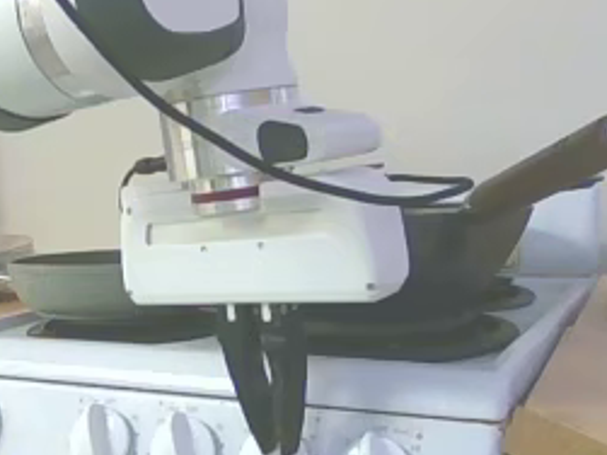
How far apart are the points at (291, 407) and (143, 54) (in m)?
0.242
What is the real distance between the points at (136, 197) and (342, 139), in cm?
16.2
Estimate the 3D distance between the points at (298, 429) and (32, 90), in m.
0.263
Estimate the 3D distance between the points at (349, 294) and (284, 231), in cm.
5.5
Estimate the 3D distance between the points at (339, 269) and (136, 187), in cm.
17.3
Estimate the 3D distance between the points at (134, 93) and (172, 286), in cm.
15.9
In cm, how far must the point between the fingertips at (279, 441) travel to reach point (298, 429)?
1.5
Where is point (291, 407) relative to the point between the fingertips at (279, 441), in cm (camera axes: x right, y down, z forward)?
0.7, -2.3, -1.3
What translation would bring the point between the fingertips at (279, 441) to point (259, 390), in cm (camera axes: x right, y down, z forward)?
-1.3, -3.3, -0.8
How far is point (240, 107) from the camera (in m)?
0.542
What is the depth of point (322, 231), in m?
0.536
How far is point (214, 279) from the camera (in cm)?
59.4
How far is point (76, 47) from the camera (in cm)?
47.4
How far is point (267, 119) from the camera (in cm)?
53.5
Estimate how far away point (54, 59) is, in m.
0.488
